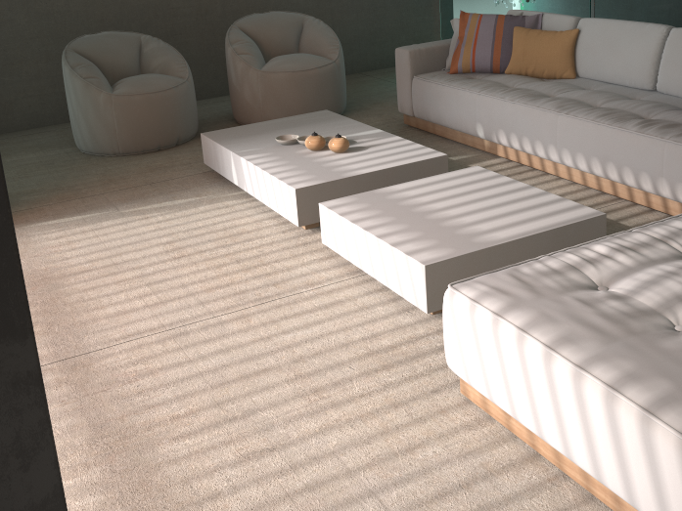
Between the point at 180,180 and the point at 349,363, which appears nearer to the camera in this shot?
the point at 349,363

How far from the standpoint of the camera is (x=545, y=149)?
4.83 metres

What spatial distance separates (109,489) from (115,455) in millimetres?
161

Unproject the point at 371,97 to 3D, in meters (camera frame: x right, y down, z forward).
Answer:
(0.26, -1.33, 7.19)

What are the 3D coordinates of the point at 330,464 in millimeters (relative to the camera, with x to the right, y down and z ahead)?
(-32, 606, 2610)

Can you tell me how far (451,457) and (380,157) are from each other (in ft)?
7.58

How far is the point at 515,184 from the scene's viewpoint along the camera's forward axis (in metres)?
4.06

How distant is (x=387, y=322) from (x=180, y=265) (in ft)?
3.87

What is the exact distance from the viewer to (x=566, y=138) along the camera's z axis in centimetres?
465

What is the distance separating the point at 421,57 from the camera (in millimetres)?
5914

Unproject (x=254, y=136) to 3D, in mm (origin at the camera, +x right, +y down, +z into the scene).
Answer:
(-528, -730, 5247)

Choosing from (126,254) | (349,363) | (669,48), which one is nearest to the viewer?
(349,363)

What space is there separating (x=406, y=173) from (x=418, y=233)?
0.99 metres

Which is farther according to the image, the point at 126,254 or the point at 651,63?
the point at 651,63

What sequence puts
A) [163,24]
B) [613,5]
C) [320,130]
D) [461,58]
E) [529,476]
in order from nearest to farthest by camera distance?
[529,476] < [320,130] < [461,58] < [613,5] < [163,24]

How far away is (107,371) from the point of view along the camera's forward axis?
10.5ft

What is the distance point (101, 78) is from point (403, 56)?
212cm

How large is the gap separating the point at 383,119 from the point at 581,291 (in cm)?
399

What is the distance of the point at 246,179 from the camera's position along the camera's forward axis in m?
4.84

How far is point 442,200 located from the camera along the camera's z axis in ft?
12.8

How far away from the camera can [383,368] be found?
3089 mm

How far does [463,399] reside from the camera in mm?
2878

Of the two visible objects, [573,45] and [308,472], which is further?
[573,45]
